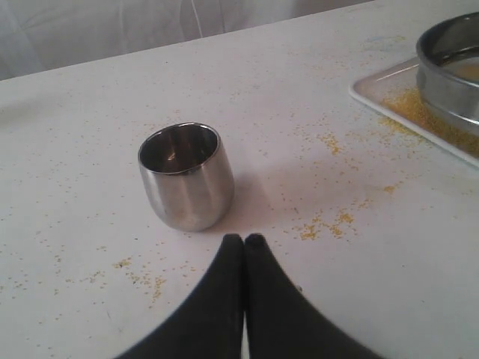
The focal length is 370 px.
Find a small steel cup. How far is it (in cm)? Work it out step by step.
Position in the image: (178, 147)
Edge pixels: (171, 126), (204, 229)
Size in pixels = √((204 − 171)² + (229 − 126)²) = 108 px
Real size ≈ 9.1 cm
Depth = focal length × real size / size in pixels = 370 × 9.1 / 108 = 31.2 cm
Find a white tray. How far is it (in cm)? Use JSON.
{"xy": [391, 81], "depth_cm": 47.0}
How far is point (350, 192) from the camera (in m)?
0.331
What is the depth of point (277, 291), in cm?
8.2
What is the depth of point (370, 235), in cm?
29.3
